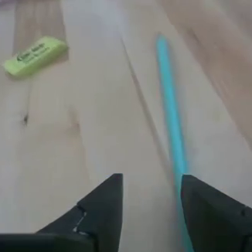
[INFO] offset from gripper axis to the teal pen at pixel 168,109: 1.3 cm right, 2.0 cm up
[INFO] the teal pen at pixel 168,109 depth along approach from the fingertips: 5.4 cm
